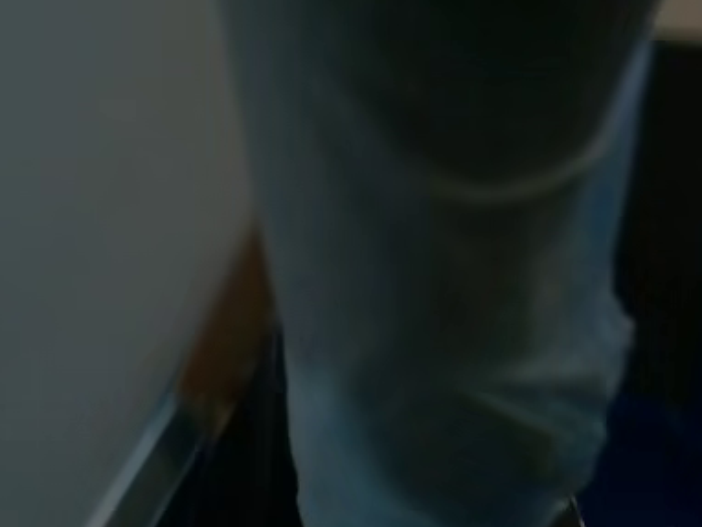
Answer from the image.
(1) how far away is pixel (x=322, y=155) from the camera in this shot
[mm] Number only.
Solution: 47
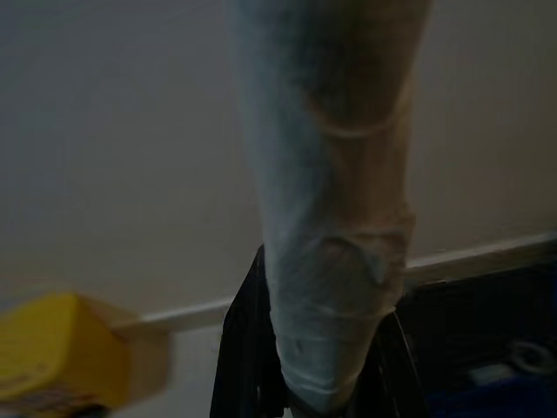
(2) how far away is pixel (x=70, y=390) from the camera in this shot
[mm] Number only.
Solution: 715
